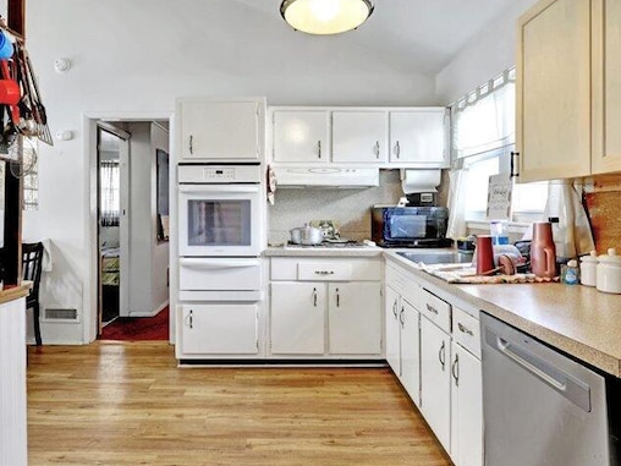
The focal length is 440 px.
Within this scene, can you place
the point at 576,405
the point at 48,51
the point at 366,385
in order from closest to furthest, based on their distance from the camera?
the point at 576,405, the point at 366,385, the point at 48,51

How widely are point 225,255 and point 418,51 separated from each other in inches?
90.5

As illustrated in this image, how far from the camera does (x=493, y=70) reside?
2.96 m

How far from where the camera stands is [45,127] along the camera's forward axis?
5.48 feet

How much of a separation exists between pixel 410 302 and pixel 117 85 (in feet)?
10.1

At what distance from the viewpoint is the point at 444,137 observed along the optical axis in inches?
147

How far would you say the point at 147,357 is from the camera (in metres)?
3.59

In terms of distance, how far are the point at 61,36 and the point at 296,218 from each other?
8.67ft

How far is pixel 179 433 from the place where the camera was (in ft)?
7.88

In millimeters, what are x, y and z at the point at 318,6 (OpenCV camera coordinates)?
(32, -950, 1814)

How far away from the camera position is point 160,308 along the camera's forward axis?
17.0ft

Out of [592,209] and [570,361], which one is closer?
[570,361]

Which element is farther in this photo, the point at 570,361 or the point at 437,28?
the point at 437,28

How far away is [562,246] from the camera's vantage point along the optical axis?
2111 mm

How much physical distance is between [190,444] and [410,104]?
323 cm

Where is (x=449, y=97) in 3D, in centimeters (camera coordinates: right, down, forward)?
(117, -115, 375)

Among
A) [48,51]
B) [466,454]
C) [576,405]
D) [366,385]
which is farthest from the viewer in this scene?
[48,51]

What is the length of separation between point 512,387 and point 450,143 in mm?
2679

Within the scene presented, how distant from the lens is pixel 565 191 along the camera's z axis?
6.81ft

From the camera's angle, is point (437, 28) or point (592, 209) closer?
point (592, 209)

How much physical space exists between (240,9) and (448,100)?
1969mm

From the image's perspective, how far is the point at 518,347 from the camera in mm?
1388

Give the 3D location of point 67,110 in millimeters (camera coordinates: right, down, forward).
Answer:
(-2168, -1092, 3748)
